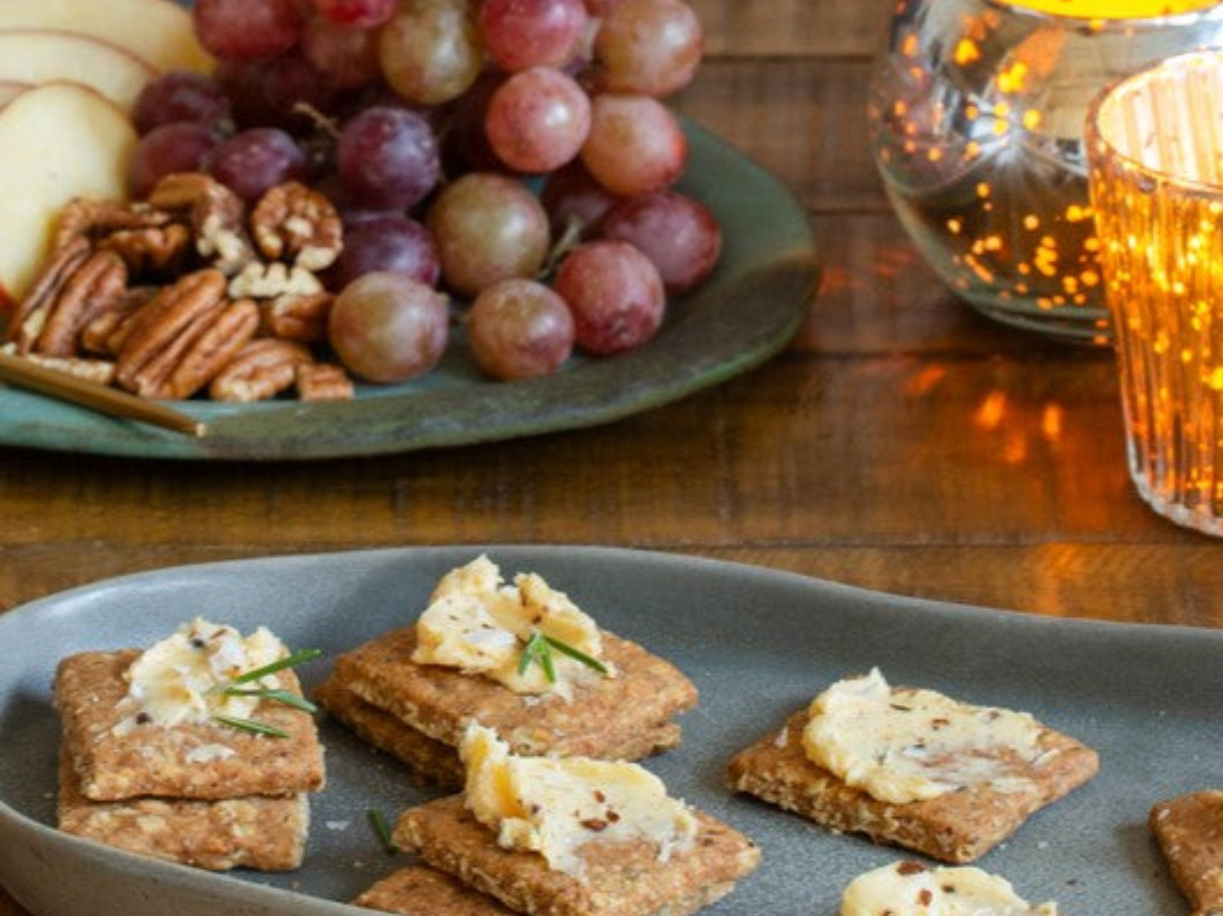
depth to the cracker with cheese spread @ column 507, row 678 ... 64.7 cm
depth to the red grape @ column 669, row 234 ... 76.5 cm
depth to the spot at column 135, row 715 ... 62.7 cm
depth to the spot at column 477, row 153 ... 76.9 cm
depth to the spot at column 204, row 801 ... 62.3 cm
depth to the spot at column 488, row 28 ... 75.5 cm
